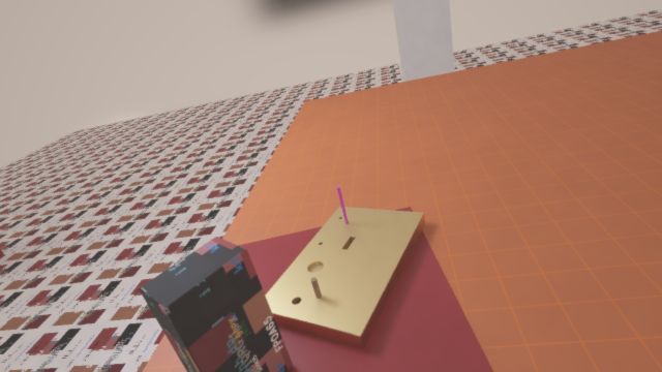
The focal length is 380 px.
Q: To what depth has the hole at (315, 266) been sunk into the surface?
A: Approximately 0.5 centimeters.
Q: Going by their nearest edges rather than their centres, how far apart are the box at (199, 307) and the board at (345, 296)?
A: Approximately 2.5 centimeters.
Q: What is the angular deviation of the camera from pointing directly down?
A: Approximately 64 degrees.
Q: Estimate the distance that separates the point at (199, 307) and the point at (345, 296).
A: Approximately 15.6 centimeters.
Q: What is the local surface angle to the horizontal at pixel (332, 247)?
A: Approximately 0 degrees.
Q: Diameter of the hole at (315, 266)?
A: Approximately 1.8 centimeters.
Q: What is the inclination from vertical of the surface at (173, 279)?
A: Approximately 90 degrees.
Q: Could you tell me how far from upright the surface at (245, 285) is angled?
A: Approximately 0 degrees.
